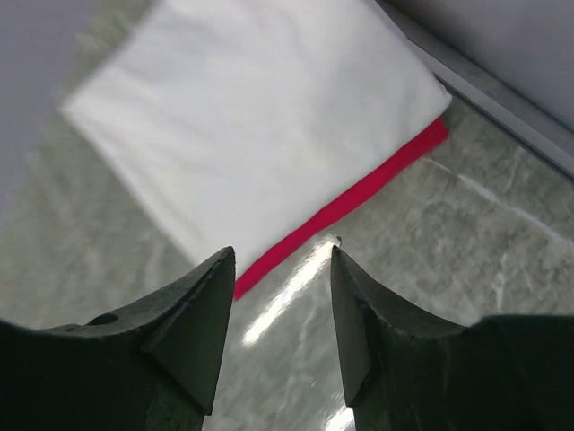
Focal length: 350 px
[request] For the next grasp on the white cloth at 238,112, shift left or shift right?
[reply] left
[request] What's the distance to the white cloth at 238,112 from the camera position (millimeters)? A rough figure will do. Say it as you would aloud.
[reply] two hundred seventy millimetres
